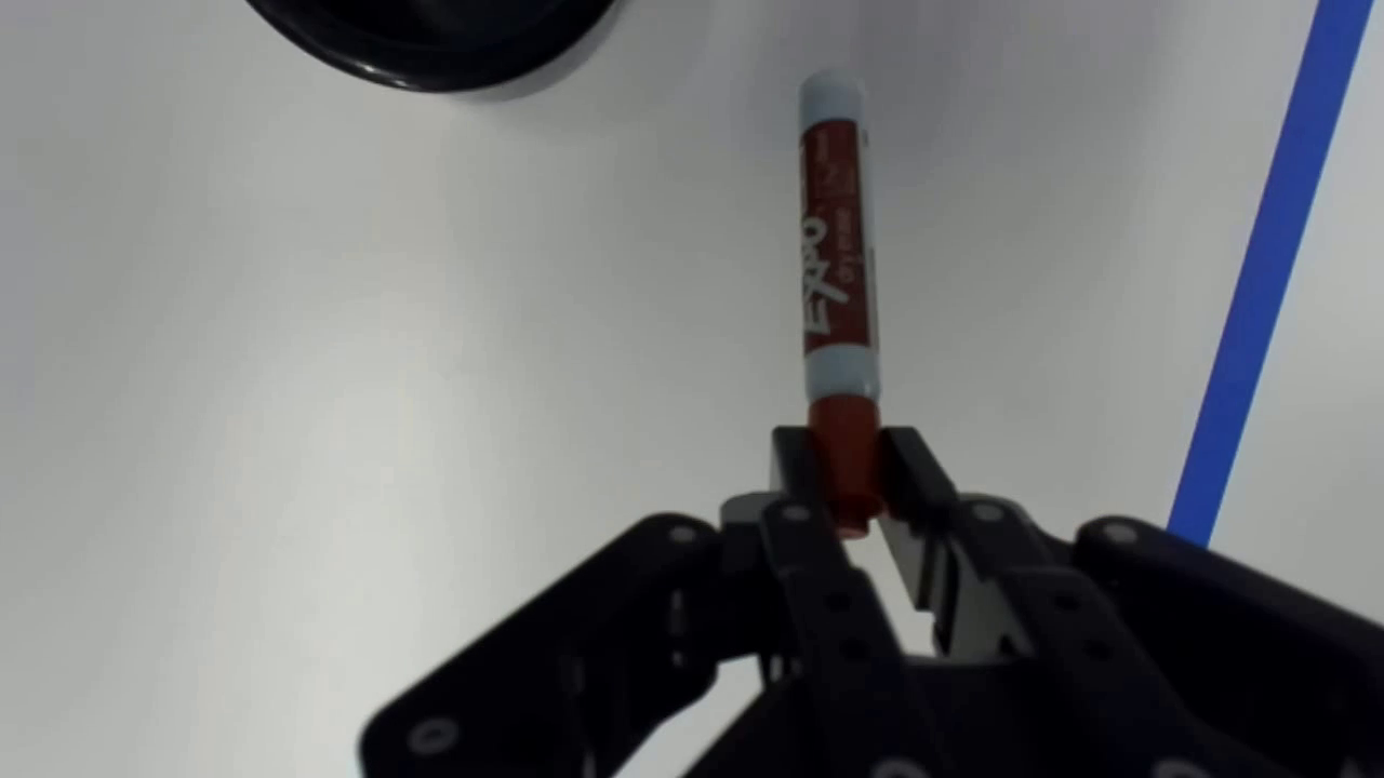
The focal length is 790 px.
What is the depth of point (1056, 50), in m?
0.296
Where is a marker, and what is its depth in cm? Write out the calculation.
Position in the image: (838, 230)
Endpoints: (803, 305), (874, 302)
Size in pixels = sqrt((874 - 803)**2 + (305 - 302)**2) = 71 px
Real size ~ 1.6 cm
Depth = focal length * real size / size in pixels = 790 * 1.6 / 71 = 17.8 cm
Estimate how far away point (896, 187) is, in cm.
30.0
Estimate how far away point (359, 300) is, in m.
0.282
